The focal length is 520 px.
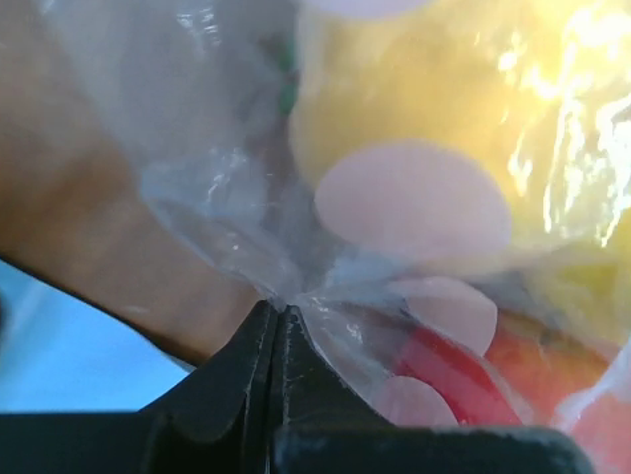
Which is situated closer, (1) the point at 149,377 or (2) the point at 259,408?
(2) the point at 259,408

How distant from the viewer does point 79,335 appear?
181 mm

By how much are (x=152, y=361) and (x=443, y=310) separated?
105 mm

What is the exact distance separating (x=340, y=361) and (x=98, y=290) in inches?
3.35

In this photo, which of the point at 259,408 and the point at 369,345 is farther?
the point at 369,345

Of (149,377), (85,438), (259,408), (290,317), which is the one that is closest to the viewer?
(85,438)

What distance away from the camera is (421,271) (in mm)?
150

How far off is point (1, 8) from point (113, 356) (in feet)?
0.381

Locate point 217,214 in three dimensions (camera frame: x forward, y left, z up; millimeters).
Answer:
(163, 31, 7)

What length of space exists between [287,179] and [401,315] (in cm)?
5.4

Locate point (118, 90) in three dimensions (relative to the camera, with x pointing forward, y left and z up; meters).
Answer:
(0.145, 0.056, 0.041)

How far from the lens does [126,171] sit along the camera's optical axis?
15.5cm

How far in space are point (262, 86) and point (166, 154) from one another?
35 millimetres

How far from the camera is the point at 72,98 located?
0.472 ft

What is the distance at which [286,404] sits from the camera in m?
0.077

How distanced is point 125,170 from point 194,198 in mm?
22

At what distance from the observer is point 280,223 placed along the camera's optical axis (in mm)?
161

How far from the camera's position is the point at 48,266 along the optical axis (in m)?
0.169

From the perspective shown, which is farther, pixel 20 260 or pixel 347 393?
pixel 20 260

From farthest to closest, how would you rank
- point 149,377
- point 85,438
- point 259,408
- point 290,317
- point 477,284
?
1. point 149,377
2. point 477,284
3. point 290,317
4. point 259,408
5. point 85,438

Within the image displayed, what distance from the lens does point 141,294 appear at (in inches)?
6.96

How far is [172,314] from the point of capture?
0.182 meters

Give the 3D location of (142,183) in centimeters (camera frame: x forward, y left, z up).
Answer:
(15.7, 5.3, 1.6)
